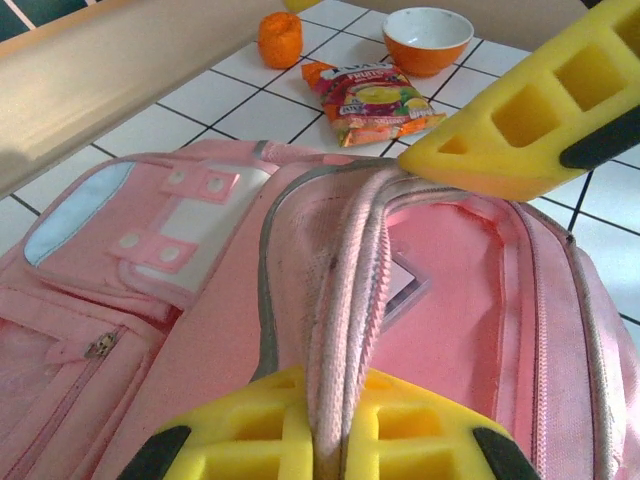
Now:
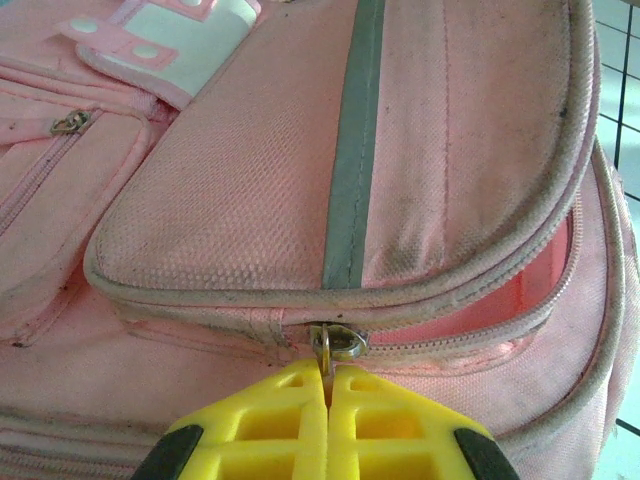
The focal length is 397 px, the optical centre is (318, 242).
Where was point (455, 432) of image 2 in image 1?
on the gripper
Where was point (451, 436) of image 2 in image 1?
on the gripper
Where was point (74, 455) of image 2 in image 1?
out of view
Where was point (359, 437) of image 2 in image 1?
on the gripper
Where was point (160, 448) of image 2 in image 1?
on the gripper
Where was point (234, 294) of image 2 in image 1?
out of view
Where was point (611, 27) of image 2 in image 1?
out of view
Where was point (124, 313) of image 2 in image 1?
out of view
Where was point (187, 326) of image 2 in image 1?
out of view
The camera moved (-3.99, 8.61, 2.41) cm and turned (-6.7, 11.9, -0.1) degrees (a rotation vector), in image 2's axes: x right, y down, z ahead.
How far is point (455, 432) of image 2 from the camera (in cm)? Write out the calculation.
In image 1: it moves with the camera, so can't triangulate
Depth ~ 6.3 cm
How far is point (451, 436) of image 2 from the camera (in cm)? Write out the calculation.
In image 1: it moves with the camera, so can't triangulate
Depth ~ 6.2 cm
